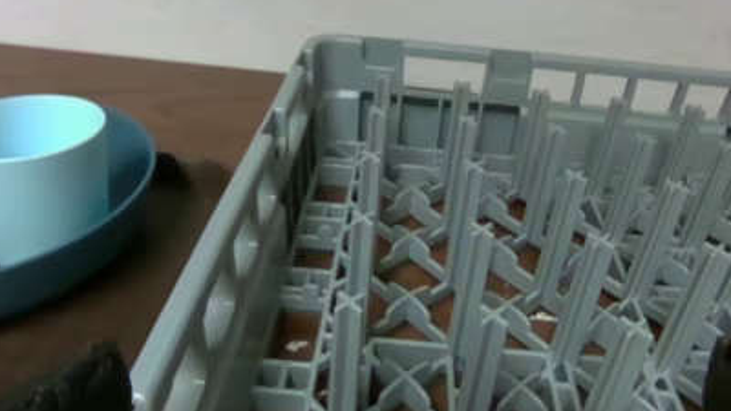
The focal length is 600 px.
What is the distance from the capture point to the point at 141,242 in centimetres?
38.1

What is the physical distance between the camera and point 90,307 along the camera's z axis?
1.095 feet

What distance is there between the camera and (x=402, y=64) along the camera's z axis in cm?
42.8

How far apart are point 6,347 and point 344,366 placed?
180 mm

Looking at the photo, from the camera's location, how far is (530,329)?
0.318 meters

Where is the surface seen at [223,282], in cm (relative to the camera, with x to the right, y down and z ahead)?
(-5.7, 3.1, 24.8)

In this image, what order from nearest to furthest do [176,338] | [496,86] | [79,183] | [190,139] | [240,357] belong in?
1. [176,338]
2. [240,357]
3. [79,183]
4. [496,86]
5. [190,139]

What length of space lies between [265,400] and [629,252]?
0.246 meters

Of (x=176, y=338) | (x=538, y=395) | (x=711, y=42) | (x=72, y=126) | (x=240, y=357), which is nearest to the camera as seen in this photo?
(x=176, y=338)

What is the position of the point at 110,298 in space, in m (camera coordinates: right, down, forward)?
(-0.140, 0.051, 0.339)

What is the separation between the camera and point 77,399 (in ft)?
0.282

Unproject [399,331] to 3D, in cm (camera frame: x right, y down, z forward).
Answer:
(1.8, 6.6, 31.8)

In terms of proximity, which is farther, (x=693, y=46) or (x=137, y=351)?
(x=693, y=46)

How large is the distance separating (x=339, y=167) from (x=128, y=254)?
15.5cm

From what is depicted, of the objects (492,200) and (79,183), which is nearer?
(79,183)

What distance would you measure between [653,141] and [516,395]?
208 millimetres

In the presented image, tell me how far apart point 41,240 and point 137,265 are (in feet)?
0.201

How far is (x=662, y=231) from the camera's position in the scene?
0.313 m

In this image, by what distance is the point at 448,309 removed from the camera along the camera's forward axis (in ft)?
1.111

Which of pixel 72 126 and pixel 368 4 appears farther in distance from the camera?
pixel 368 4

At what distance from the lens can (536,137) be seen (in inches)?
16.65

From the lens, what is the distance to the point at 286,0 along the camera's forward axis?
0.568 meters

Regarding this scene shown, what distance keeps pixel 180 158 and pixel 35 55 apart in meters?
0.266
